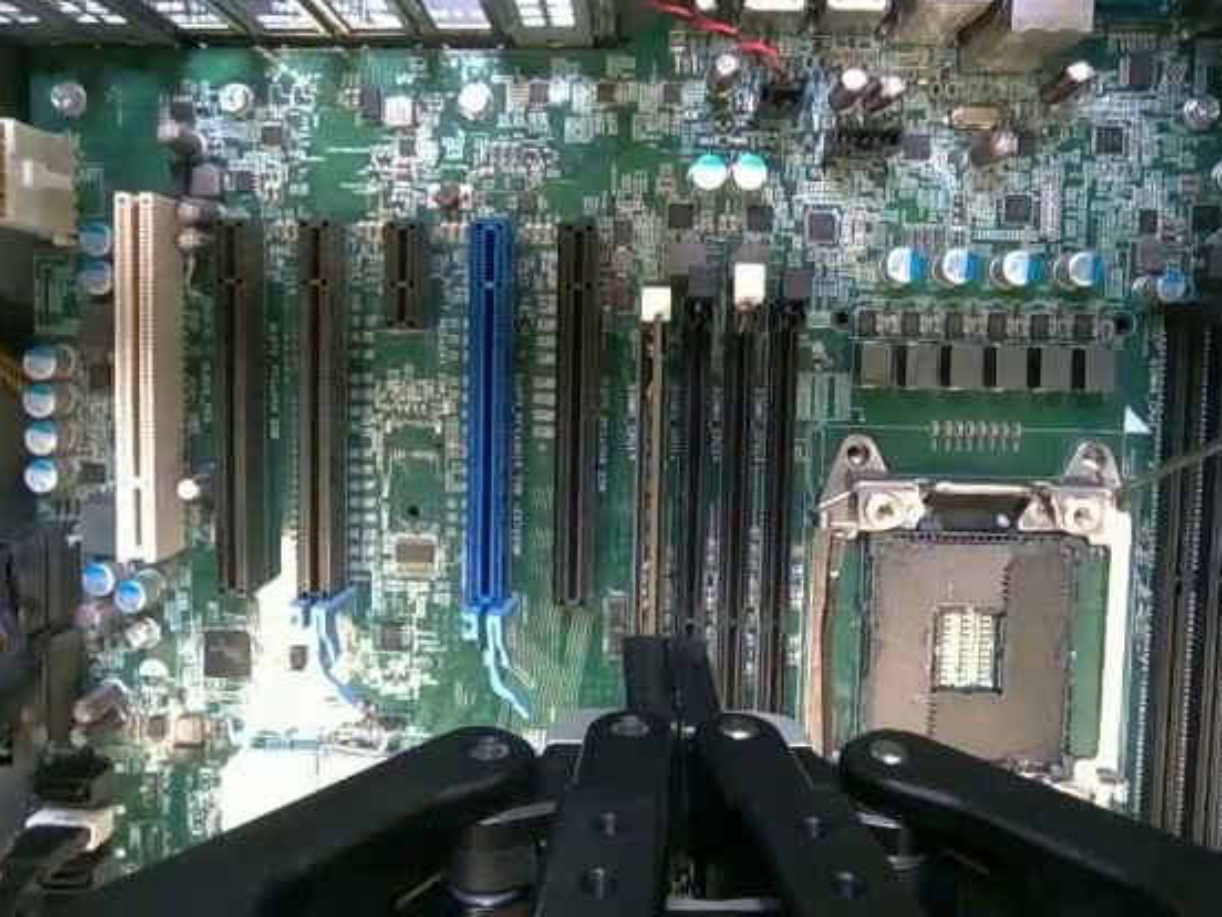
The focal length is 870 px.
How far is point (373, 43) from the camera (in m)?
0.207
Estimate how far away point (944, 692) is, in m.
0.209
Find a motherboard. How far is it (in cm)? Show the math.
Position in the image: (470, 368)
Edges: (32, 463), (1156, 426)
Size in pixels = sqrt((1156 - 32)^2 + (463 - 426)^2) = 1125 px
True size: about 26.9 cm
Depth = focal length * true size / size in pixels = 870 * 26.9 / 1125 = 20.8 cm
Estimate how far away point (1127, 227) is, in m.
0.204
